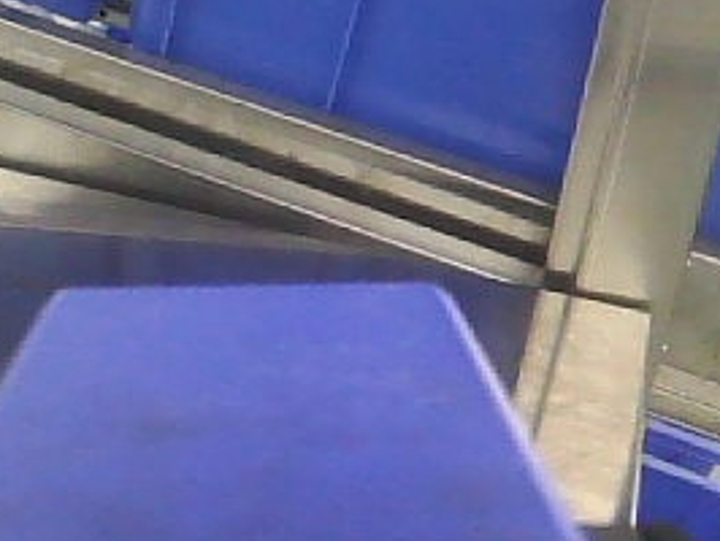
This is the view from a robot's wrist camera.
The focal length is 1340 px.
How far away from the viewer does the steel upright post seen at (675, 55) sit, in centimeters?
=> approx. 61.3 centimeters
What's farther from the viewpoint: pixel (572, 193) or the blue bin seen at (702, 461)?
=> the blue bin seen at (702, 461)
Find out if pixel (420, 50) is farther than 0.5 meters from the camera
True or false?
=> true
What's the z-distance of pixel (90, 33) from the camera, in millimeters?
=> approx. 753 millimeters
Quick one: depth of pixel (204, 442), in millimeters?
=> approx. 91 millimeters
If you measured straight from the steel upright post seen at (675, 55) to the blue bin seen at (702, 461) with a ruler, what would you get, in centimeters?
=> approx. 70.4 centimeters
